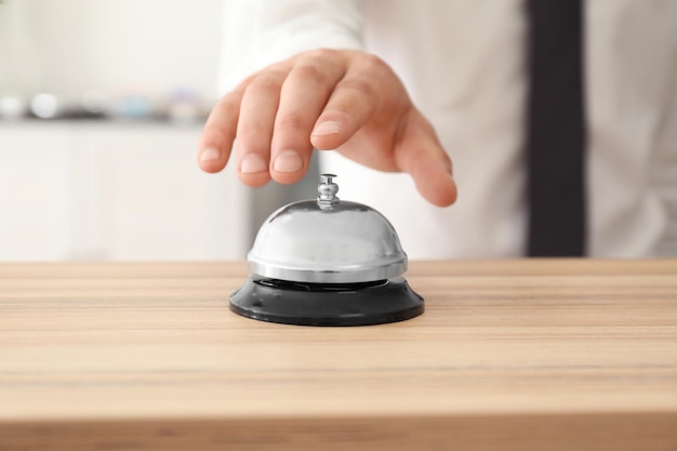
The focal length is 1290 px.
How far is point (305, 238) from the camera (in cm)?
57.2
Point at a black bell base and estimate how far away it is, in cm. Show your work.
Position in the image: (326, 302)
Edges: (230, 300), (423, 306)
Apparent size = √((423 - 230)² + (306 - 300)²) = 193 px
True size ≈ 8.4 cm
Depth = focal length × true size / apparent size = 1290 × 8.4 / 193 = 56.1 cm
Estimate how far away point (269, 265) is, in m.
0.577
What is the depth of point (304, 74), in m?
0.674
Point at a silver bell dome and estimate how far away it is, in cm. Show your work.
Position in the image: (327, 242)
Edges: (254, 241), (400, 244)
Apparent size = √((400 - 254)² + (244 - 241)²) = 146 px
True size ≈ 6.5 cm
Depth = focal length × true size / apparent size = 1290 × 6.5 / 146 = 57.4 cm
